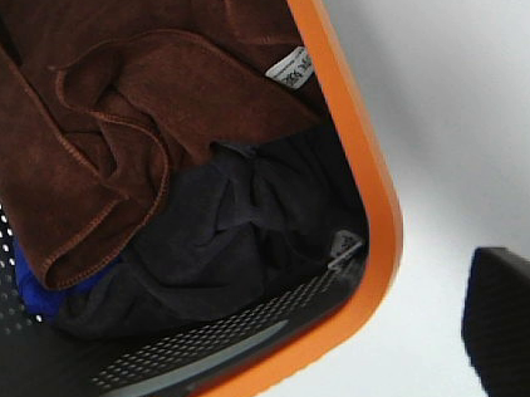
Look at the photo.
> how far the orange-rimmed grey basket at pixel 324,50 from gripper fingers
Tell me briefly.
Around 0.136 m to the orange-rimmed grey basket at pixel 324,50.
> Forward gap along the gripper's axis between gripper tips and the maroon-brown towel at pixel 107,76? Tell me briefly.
Looks like 0.264 m.
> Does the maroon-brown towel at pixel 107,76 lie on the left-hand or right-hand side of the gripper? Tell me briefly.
Confirmed: left.
